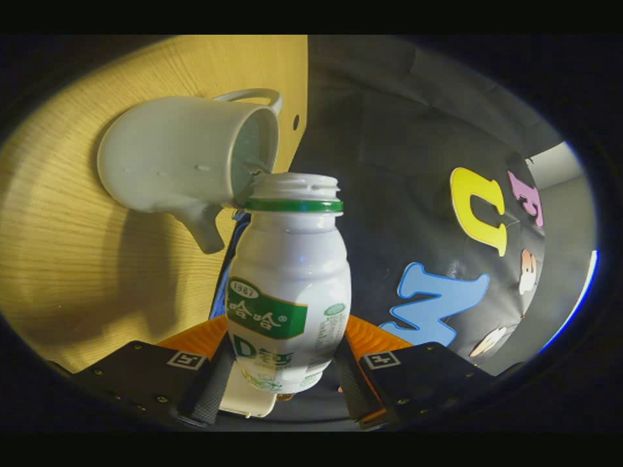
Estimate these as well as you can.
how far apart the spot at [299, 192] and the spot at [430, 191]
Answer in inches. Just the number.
26.1
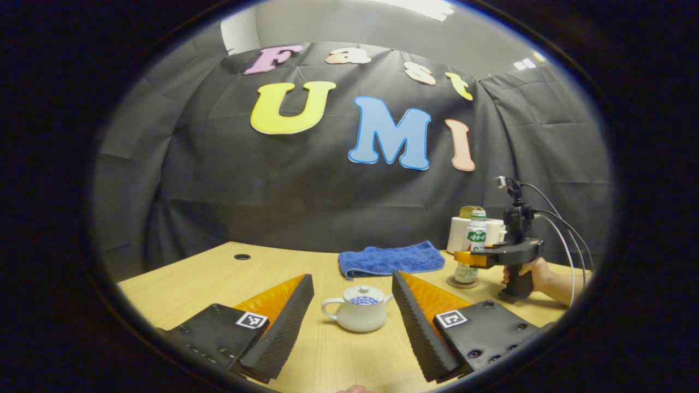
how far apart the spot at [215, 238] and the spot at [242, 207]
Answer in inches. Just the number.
9.0
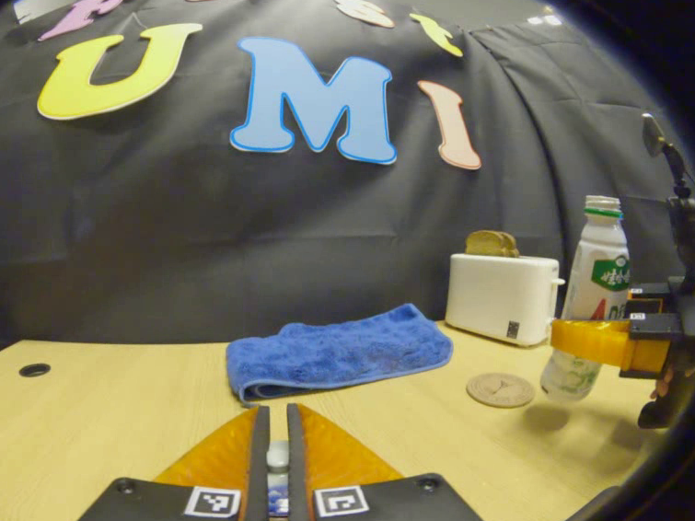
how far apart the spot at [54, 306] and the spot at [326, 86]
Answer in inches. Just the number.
29.1
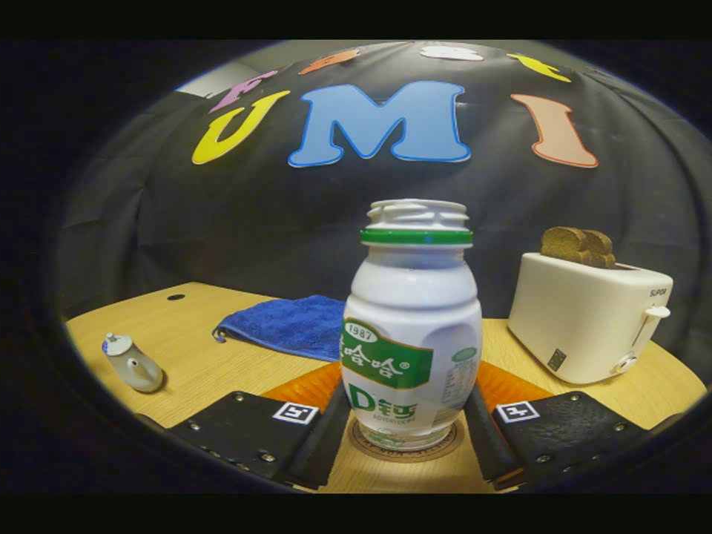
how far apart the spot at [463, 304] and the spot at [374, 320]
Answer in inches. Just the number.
1.3
